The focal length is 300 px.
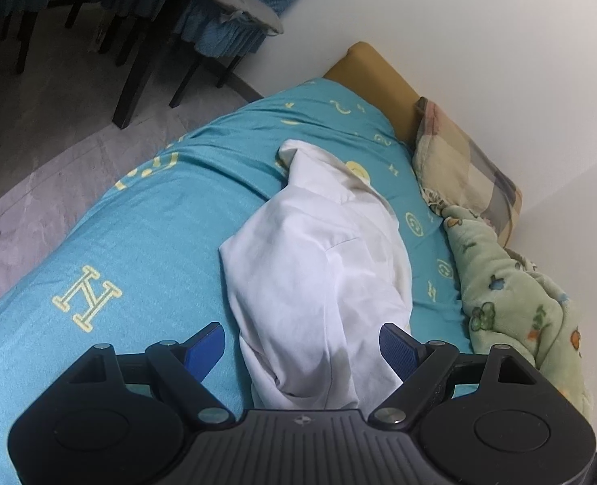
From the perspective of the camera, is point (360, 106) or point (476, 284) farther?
point (360, 106)

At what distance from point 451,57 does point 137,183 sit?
125.4 centimetres

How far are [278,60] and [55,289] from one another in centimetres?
131.3

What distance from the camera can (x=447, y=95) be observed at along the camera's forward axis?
105.6 cm

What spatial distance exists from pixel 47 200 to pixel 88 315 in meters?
0.596

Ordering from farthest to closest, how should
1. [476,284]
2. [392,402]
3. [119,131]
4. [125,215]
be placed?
[119,131], [476,284], [125,215], [392,402]

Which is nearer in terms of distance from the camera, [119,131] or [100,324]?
[100,324]

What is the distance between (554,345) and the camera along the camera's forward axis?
1.605ft

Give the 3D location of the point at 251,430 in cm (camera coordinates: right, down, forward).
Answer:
(-1.0, 3.9, 5.4)

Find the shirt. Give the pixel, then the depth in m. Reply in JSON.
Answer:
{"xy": [317, 257], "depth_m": 0.254}

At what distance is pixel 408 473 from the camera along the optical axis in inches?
1.55

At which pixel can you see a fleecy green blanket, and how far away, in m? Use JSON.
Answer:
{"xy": [515, 309], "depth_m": 0.569}

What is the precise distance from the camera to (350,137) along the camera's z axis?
67.8cm

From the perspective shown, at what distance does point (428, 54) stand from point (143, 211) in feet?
4.061

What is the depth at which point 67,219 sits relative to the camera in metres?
0.558

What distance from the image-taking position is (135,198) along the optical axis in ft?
0.885

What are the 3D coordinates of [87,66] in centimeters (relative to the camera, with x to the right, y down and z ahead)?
(-79.6, -67.8, 78.6)

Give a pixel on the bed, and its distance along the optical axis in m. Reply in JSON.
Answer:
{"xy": [139, 233], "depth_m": 0.244}

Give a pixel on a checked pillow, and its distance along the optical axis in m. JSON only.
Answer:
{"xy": [466, 168], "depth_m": 0.984}

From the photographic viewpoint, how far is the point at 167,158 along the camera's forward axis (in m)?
0.331

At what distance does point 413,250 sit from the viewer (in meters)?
0.607
